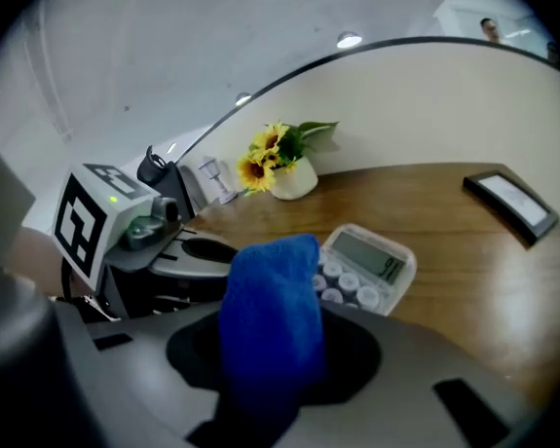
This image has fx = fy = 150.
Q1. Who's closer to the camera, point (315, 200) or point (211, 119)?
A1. point (315, 200)

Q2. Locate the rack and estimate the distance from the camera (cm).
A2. No rack in view

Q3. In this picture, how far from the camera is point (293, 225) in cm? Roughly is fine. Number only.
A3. 26

